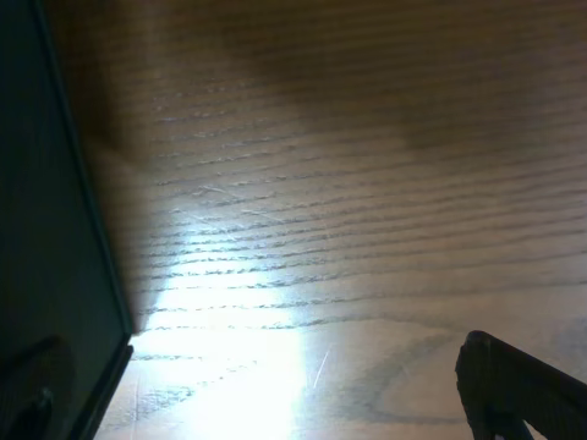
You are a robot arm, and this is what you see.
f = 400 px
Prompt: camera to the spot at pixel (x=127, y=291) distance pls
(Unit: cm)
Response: The spot at pixel (x=127, y=291) lies at roughly 15.7 cm from the camera.

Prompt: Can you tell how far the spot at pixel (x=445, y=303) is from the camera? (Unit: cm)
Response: The depth of the spot at pixel (x=445, y=303) is 17.3 cm.

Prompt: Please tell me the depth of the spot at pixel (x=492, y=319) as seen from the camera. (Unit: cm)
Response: The distance from the camera to the spot at pixel (x=492, y=319) comes out to 17.7 cm.

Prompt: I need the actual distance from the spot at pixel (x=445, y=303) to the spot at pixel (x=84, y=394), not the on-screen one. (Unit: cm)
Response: The estimated distance from the spot at pixel (x=84, y=394) to the spot at pixel (x=445, y=303) is 14.1 cm.

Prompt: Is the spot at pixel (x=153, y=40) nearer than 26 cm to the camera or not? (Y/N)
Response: Y

